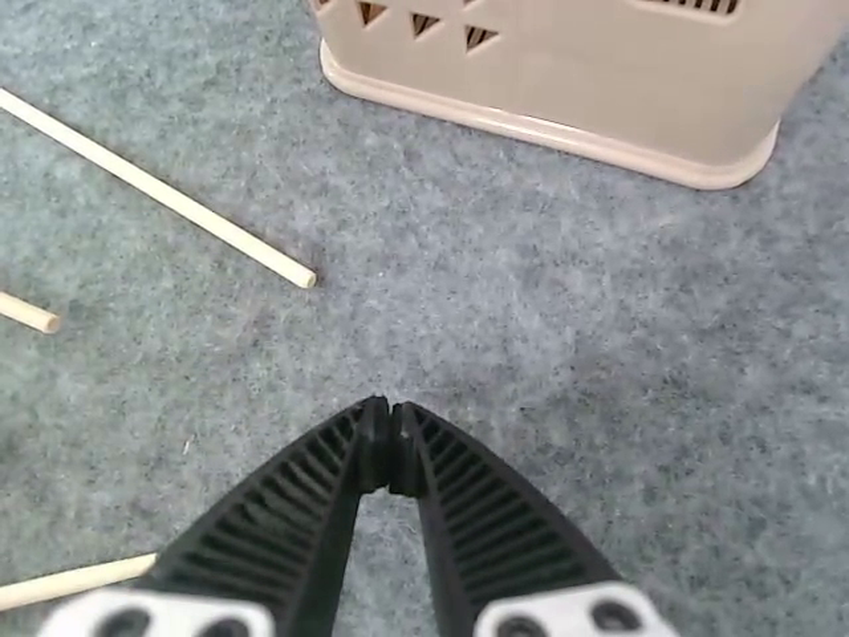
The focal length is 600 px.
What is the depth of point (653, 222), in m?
0.174
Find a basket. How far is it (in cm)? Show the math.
Pixel: (559, 81)
Endpoints: (349, 94), (795, 94)
Span in the image = 795 - 349 = 446 px
Real span ≈ 12.8 cm
Depth = focal length · real span / span in the image = 600 · 12.8 / 446 = 17.2 cm
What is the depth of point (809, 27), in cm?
12.3
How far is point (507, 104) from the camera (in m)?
0.179
